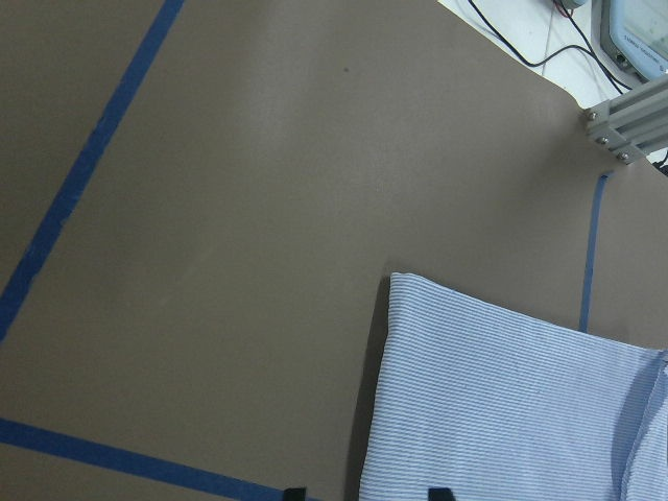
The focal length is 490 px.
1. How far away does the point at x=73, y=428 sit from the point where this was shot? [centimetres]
23.3 cm
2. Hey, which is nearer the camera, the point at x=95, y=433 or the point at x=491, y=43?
the point at x=95, y=433
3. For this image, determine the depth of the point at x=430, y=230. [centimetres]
36.2 cm
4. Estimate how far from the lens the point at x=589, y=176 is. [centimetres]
46.5 cm
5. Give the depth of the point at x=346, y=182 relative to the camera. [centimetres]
33.5 cm
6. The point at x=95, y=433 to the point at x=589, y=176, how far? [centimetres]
45.6 cm
